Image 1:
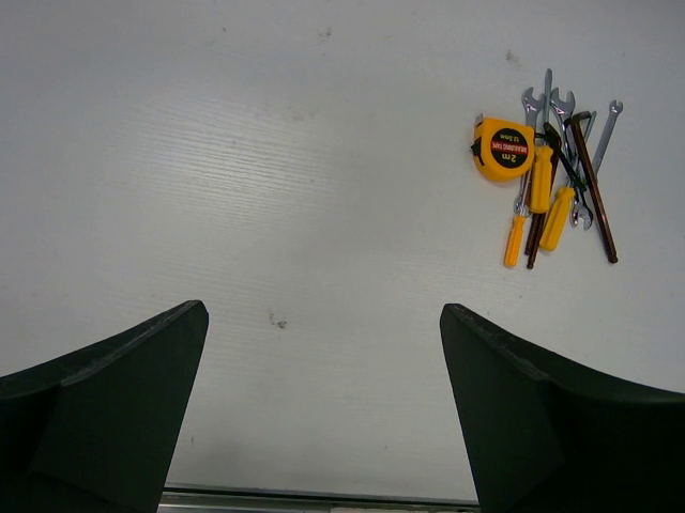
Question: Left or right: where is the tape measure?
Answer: right

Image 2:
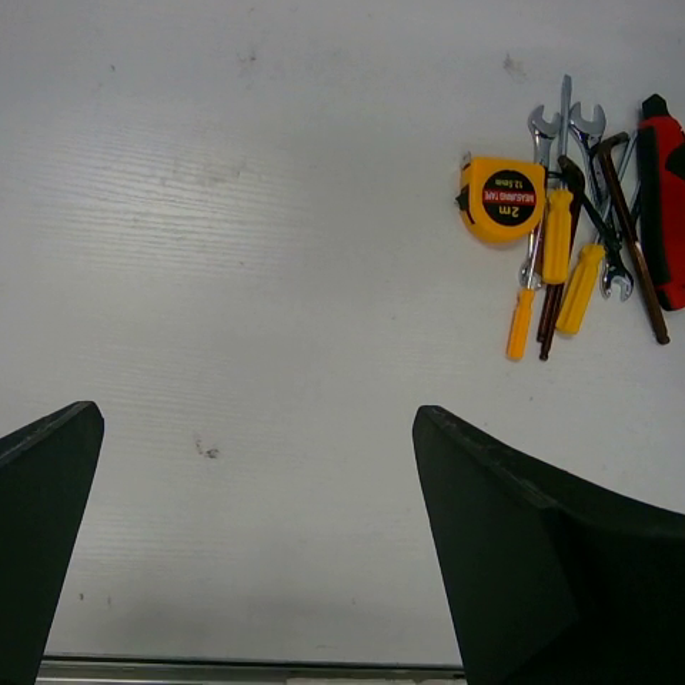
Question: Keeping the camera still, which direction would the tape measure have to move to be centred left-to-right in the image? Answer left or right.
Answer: left

